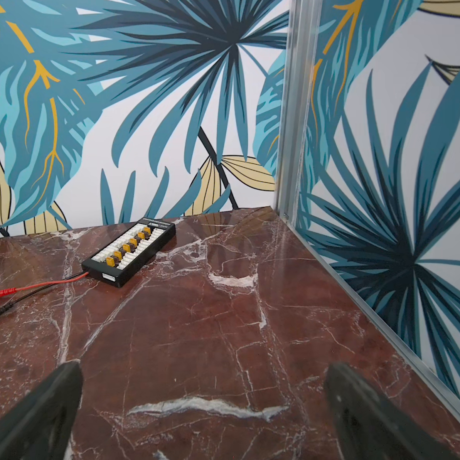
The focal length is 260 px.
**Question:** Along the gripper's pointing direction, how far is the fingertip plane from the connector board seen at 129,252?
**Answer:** Moving straight along its axis, the tool tip reaches the level of the connector board seen at 129,252 after 0.264 m.

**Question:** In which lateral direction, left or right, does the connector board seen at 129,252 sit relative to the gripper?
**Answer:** Measured against the claw, the connector board seen at 129,252 lies left.

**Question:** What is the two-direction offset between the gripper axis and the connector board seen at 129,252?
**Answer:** The alignment correction needed for the connector board seen at 129,252 in gripper coordinates is 0.109 m left and 0.114 m down.

